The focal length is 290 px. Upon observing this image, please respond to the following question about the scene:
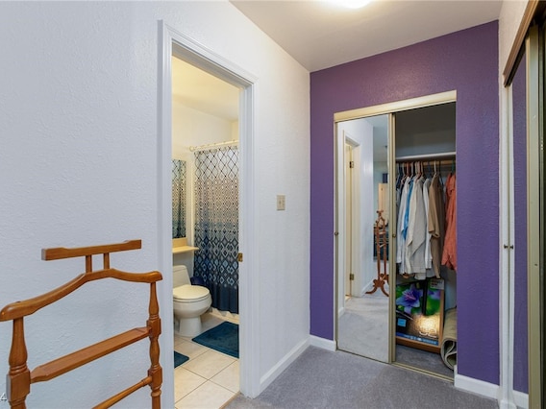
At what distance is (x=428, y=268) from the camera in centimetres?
238

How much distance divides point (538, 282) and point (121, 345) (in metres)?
1.65

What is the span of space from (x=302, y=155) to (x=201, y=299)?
1603 millimetres

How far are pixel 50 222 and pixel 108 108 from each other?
0.48m

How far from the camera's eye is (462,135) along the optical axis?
6.69ft

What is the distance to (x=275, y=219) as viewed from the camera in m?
2.14

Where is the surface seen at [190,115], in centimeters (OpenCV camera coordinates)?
(-101, -108, 349)

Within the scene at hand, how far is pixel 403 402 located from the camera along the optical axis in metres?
1.86

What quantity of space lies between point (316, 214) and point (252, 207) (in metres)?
0.89

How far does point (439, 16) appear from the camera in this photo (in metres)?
1.87

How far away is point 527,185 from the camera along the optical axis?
1397mm

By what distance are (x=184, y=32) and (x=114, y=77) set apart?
0.49 m

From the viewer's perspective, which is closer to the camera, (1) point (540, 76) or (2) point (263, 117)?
(1) point (540, 76)

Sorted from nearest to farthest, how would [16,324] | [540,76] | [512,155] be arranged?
1. [16,324]
2. [540,76]
3. [512,155]

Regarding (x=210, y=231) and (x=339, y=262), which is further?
(x=210, y=231)

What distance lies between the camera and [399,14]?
6.02 ft

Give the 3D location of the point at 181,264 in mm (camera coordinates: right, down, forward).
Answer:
(-1059, 690, 3285)

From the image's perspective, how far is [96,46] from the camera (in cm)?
108

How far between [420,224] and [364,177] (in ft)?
1.86

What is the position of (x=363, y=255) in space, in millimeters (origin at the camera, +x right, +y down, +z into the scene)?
(778, 443, 2542)

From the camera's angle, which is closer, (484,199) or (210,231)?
(484,199)

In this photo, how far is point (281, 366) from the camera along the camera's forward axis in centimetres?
218

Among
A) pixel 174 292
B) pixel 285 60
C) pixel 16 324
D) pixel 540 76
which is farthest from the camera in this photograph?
pixel 174 292
